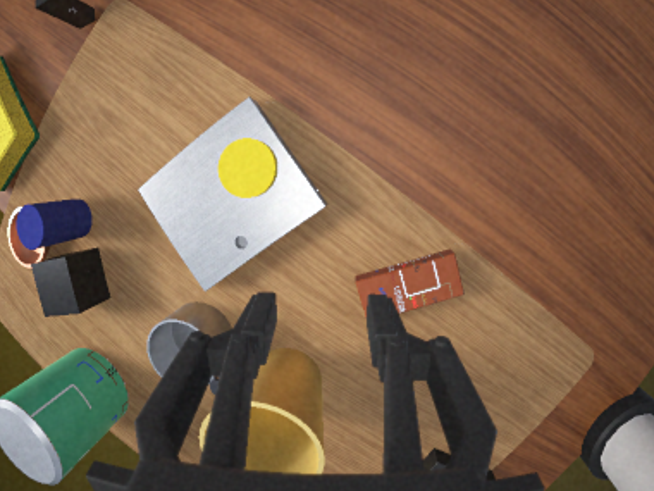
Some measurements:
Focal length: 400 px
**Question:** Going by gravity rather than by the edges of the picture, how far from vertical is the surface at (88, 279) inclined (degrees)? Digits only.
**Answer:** 0

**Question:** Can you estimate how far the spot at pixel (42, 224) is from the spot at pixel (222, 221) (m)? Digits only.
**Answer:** 0.131

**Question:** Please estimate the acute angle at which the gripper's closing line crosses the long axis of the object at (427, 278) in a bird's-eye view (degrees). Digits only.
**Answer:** 18

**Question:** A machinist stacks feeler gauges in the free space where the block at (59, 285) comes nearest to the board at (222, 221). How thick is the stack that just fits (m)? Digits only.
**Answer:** 0.070

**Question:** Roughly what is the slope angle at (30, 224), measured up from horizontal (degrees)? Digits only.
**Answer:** 0

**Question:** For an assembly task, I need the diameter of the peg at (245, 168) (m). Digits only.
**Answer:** 0.037

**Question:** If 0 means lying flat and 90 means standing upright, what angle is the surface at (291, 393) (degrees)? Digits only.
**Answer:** 83

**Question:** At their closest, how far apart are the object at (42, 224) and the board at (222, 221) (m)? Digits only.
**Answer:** 0.062

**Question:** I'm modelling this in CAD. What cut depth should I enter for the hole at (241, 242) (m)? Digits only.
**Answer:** 0.007

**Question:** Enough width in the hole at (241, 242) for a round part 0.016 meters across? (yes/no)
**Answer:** No

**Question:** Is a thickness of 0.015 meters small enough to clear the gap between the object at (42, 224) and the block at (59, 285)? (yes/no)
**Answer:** No

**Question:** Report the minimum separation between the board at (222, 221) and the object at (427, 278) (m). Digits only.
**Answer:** 0.050

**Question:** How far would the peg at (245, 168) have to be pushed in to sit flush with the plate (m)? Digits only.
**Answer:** 0.009

